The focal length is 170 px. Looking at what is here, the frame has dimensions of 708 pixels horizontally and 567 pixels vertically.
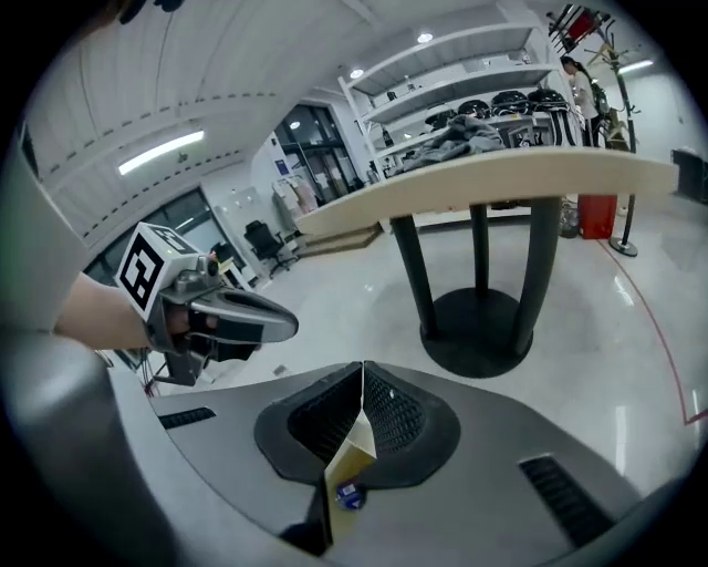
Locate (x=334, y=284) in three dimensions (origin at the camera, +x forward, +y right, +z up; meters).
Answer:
(1.733, -0.271, -0.013)

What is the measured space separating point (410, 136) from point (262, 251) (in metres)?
7.231

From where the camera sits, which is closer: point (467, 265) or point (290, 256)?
point (467, 265)

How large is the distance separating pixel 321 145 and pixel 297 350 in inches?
257.68

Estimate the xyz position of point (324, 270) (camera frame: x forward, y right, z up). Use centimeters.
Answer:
(216.8, -47.2, 15.9)

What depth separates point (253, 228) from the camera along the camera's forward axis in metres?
2.853

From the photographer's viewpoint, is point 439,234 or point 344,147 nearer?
point 439,234

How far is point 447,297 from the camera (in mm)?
968

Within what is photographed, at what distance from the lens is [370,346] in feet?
3.019

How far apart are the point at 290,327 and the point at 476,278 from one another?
95.8 cm

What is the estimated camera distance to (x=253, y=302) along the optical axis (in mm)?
193

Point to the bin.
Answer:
[346,466]

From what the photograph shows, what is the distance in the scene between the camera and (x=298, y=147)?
421.8 cm

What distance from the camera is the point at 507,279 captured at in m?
0.858

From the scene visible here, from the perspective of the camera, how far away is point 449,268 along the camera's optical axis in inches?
46.69

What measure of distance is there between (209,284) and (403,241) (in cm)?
50.3

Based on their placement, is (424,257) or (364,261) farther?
(364,261)

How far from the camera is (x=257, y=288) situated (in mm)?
2886
